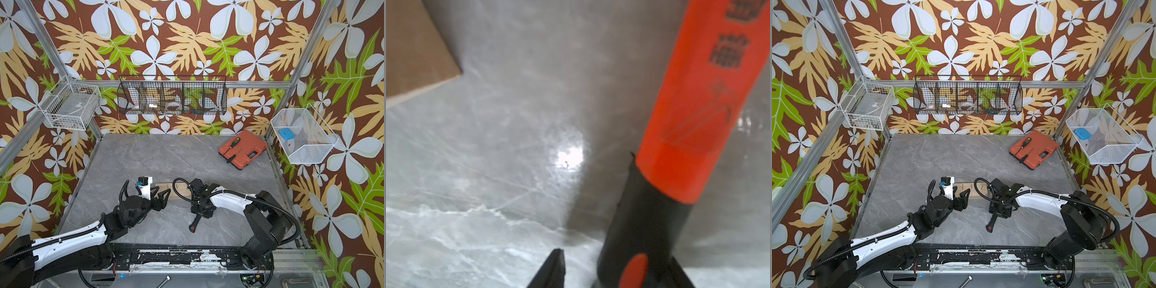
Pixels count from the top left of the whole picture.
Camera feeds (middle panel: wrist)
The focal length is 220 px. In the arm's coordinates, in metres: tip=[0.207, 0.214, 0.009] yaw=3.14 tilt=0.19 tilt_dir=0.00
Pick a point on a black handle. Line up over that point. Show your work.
Black handle: at (639, 222)
Where the gripper would land: (609, 262)
Gap right in the image ≈ 0.011 m
Gap up in the image ≈ 0.036 m
Image right, in the arm's axes = (cos(yaw), sin(yaw)) = (cos(3.14), sin(3.14)) = (-1.000, 0.002)
Image up, in the arm's axes = (-sin(yaw), cos(yaw)) = (-0.002, -1.000)
Move = gap right · image right + gap up · image up = 0.011 · (-1.000, 0.002) + 0.036 · (-0.002, -1.000) = (-0.011, -0.036) m
New position = tip + move = (0.207, 0.214) + (-0.011, -0.036) = (0.196, 0.178) m
Length of the move = √((-0.011)² + (-0.036)²) = 0.038 m
Lined up before the move (within 0.02 m)? 0.038 ≥ 0.02, so no
